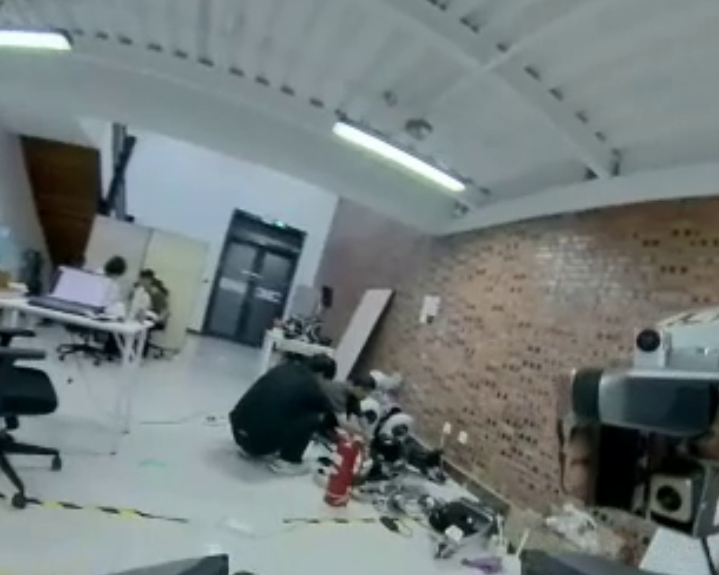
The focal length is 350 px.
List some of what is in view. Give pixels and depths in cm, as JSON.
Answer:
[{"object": "brick wall", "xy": [604, 281], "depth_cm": 220.7}]

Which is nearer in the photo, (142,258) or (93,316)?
(93,316)

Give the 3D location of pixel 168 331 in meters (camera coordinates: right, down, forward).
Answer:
(-2.899, 0.558, 5.099)

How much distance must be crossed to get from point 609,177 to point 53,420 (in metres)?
4.317

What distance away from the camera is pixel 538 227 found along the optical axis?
2981mm

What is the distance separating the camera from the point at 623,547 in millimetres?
1285

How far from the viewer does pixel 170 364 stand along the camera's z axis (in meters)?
4.389

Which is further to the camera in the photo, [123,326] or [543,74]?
[543,74]

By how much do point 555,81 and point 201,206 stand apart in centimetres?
594.3

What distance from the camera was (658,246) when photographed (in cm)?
191.7

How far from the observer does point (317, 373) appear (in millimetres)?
2451

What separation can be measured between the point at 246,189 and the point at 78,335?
3882 mm

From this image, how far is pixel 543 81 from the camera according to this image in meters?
2.144

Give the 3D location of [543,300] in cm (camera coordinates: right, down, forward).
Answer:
(144.7, 5.6, 265.2)

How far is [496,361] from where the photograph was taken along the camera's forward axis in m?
2.870

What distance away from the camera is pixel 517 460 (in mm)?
2288

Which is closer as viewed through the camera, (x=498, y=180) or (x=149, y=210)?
(x=498, y=180)

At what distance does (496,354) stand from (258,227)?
17.568 ft
